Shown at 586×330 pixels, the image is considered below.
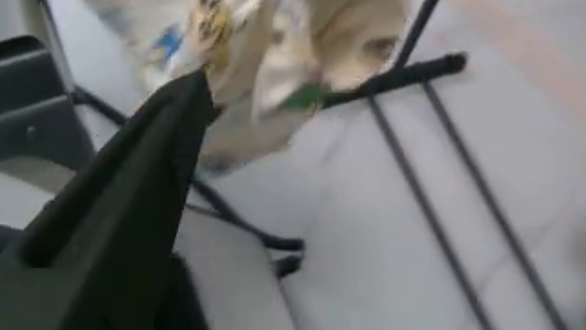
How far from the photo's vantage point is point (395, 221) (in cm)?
117.0

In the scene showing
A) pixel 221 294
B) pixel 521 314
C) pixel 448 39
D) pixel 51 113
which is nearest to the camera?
pixel 51 113

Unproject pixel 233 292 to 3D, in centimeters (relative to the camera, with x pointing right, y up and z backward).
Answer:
(-7.4, -16.7, -82.6)

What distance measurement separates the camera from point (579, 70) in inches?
55.26

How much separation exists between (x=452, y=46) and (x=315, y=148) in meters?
0.455

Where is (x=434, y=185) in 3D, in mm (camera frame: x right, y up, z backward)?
(297, -42, -1214)

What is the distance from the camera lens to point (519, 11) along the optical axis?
4.781 ft

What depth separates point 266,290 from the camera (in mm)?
832

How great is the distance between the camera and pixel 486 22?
1.426 metres

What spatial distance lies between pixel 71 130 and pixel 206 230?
50.6 centimetres

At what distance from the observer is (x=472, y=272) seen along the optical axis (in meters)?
1.147

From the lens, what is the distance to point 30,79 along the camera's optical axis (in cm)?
37.1

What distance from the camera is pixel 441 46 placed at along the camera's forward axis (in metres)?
1.372

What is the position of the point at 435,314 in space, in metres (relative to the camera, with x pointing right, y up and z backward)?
(0.270, -0.279, -1.105)

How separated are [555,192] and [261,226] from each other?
0.651 metres

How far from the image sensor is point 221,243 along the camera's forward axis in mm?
857

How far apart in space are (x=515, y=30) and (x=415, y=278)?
2.374 ft

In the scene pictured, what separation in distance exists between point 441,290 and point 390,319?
11.7 cm

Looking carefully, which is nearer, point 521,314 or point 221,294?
point 221,294

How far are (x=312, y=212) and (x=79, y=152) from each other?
812 mm

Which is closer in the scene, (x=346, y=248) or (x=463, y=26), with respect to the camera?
(x=346, y=248)

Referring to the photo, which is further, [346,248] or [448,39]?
[448,39]

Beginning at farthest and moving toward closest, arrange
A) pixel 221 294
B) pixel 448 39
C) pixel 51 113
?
1. pixel 448 39
2. pixel 221 294
3. pixel 51 113
